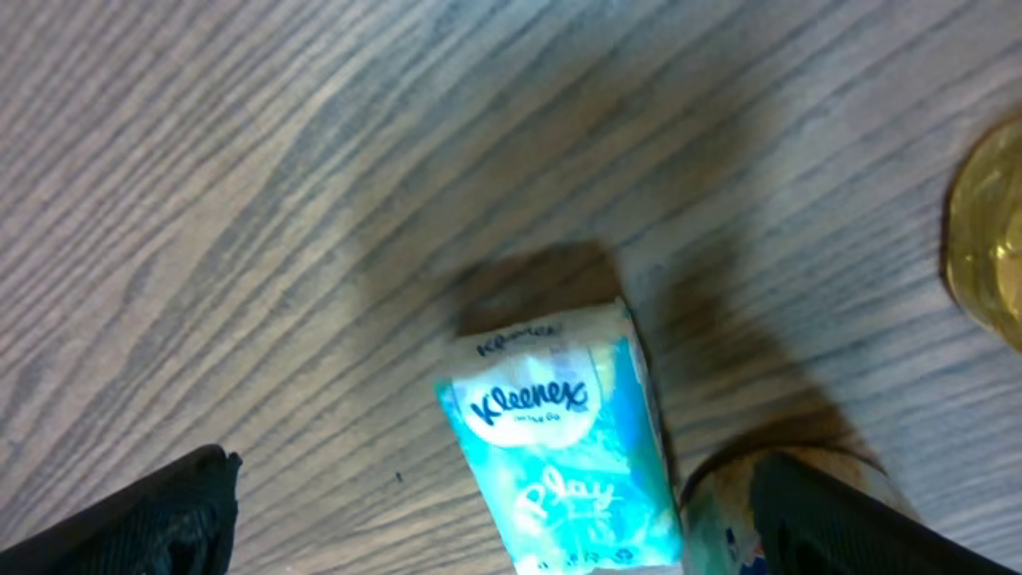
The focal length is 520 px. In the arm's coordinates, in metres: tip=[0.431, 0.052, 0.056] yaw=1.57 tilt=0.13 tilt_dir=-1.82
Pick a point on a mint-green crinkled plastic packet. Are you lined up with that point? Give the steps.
Mint-green crinkled plastic packet: at (545, 392)
Going straight down, the gripper lands at: (525, 371)
Error right in the image ~ 0.005 m
Error up in the image ~ -0.005 m
Image right, in the arm's axes = (cos(yaw), sin(yaw)) = (cos(1.57), sin(1.57)) = (0.001, 1.000)
Image up, in the arm's axes = (-sin(yaw), cos(yaw)) = (-1.000, 0.001)
Move = error right * image right + error up * image up = 0.005 * (0.001, 1.000) + (-0.005) * (-1.000, 0.001) = (0.005, 0.005) m
Goal = tip + move = (0.431, 0.052) + (0.005, 0.005) = (0.436, 0.057) m
Length of the move = sqrt(0.005**2 + 0.005**2) = 0.007 m
Lined up (within 0.02 m)? 0.007 < 0.02, so yes
